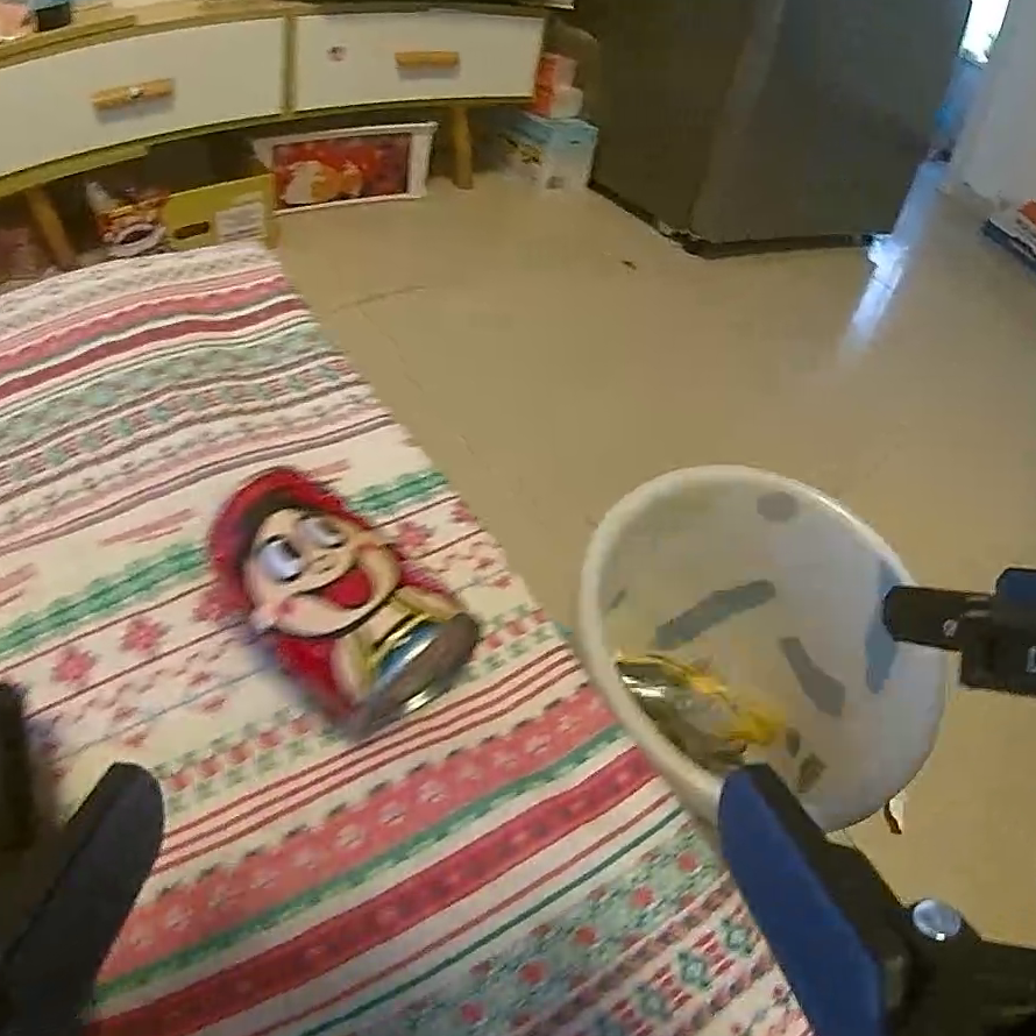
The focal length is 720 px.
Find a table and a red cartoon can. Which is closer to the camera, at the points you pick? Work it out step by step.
Table: at (469, 1008), depth: about 17.2 cm
Red cartoon can: at (343, 612), depth: about 19.6 cm
Comparison: 17.2 < 19.6
Answer: table
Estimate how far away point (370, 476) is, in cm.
30.3
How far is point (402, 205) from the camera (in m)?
1.169
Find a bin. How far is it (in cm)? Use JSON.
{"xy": [843, 531], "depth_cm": 32.9}
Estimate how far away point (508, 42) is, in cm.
98.6
